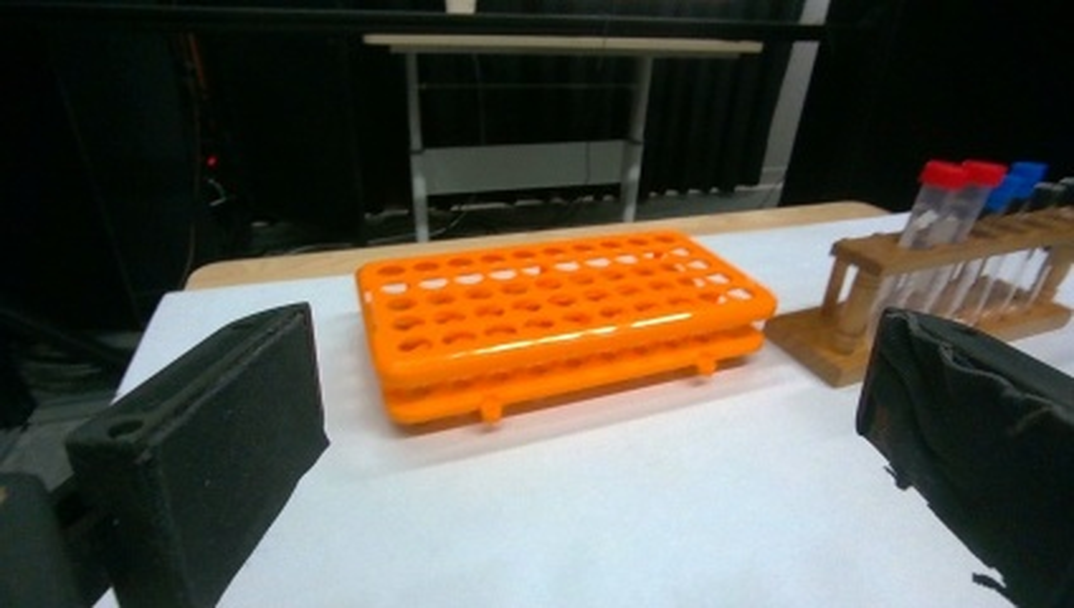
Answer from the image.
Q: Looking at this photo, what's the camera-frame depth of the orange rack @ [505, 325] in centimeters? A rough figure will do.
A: 30 cm.
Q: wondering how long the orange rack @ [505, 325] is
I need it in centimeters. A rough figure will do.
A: 24 cm.
